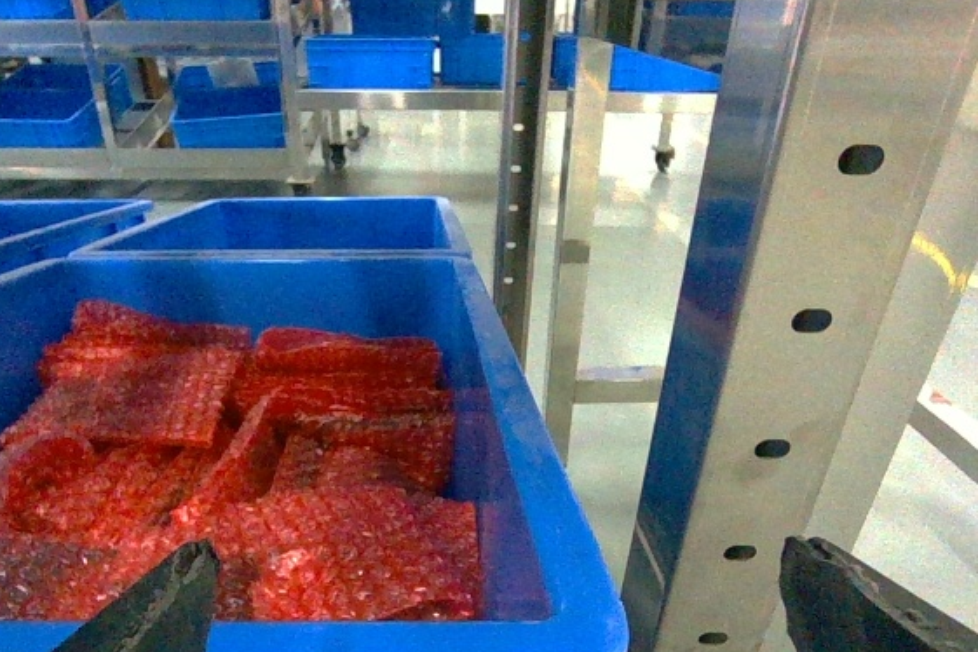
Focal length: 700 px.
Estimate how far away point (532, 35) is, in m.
0.75
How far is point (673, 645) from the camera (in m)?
0.30
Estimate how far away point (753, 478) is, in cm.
25.4
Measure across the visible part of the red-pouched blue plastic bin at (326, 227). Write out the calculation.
Real size ≈ 34.4 cm
Edges: (136, 227), (461, 227)
Apparent size = 461 - 136 = 325 px
